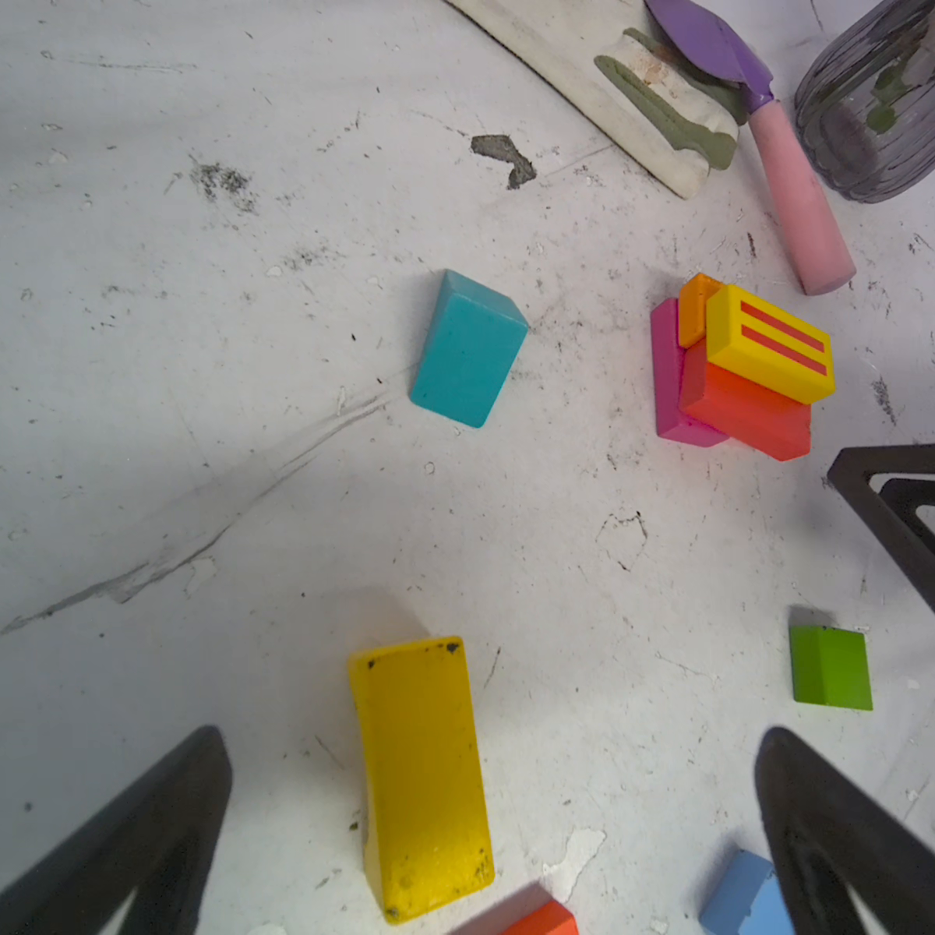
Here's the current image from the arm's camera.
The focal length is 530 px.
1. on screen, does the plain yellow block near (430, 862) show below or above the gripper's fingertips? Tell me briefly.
In the camera image, the plain yellow block near (430, 862) is below the gripper's fingertips.
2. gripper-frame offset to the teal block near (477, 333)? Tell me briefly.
It needs 0.5 centimeters to the left, 4.3 centimeters up and 12.1 centimeters forward.
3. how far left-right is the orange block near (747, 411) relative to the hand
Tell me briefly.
Roughly 10.7 centimeters to the right for the orange block near (747, 411).
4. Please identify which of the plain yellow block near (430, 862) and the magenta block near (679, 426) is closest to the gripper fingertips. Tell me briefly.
Should be the plain yellow block.
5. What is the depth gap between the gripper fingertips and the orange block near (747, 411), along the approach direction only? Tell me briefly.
Roughly 14.2 centimeters ahead of the tips.
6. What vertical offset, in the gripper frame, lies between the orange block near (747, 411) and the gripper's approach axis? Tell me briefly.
Nudge it 0.7 centimeters up.
